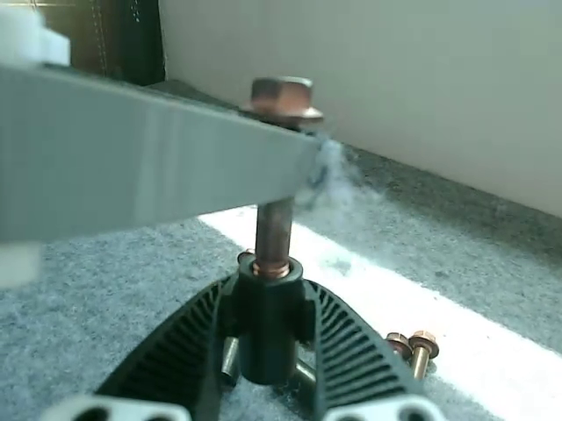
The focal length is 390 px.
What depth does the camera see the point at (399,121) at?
Roughly 48.4 centimetres.

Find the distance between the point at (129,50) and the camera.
Roughly 67.6 centimetres.

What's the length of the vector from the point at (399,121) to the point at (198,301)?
Roughly 43.0 centimetres.

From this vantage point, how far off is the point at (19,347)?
Roughly 24.4 centimetres.

